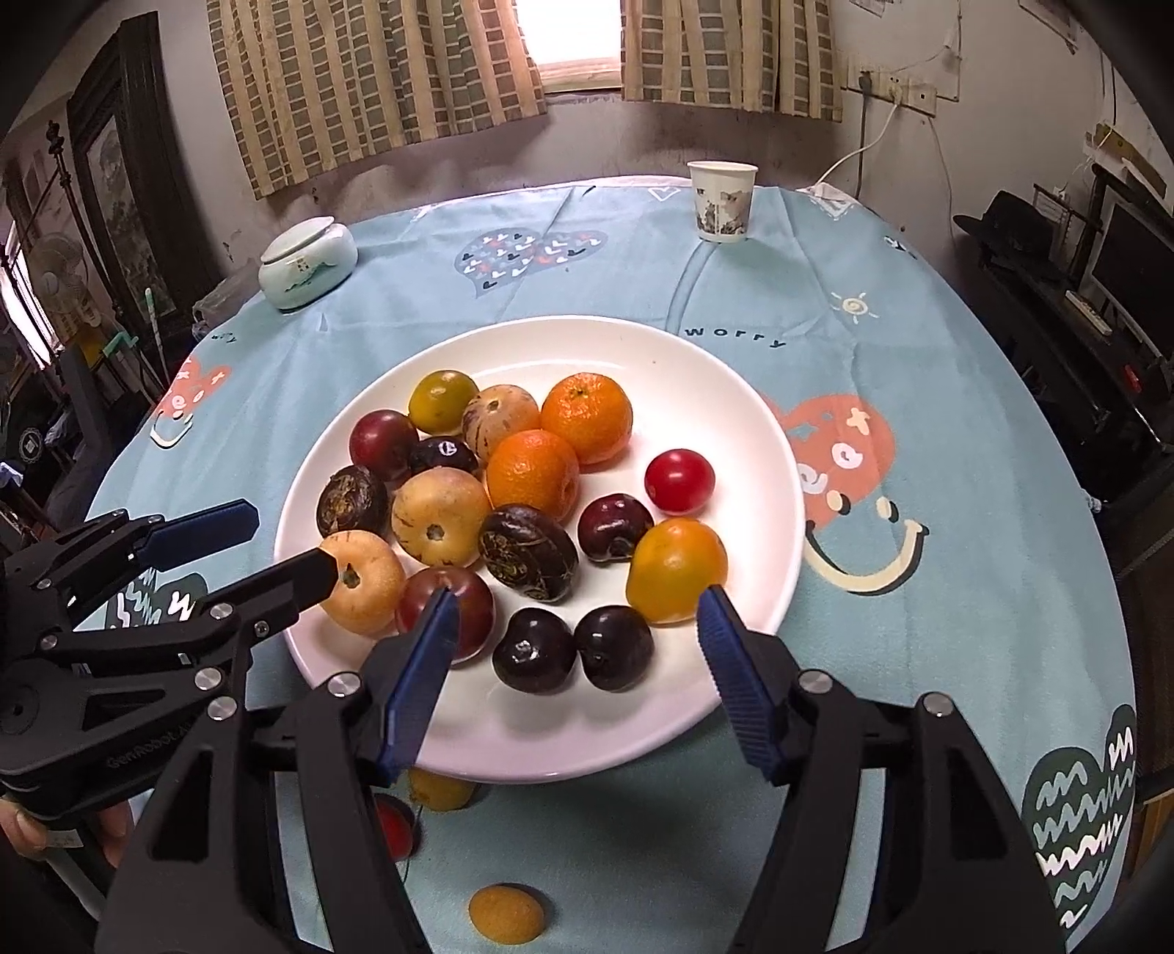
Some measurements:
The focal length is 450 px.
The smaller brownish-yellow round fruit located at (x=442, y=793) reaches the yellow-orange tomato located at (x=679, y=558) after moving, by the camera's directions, 8.7 centimeters to the right, 8.7 centimeters up and 2.8 centimeters forward.
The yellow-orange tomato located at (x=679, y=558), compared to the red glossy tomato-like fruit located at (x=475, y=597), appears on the right side in the image.
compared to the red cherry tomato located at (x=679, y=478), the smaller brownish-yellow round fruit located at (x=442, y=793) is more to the left in this shot.
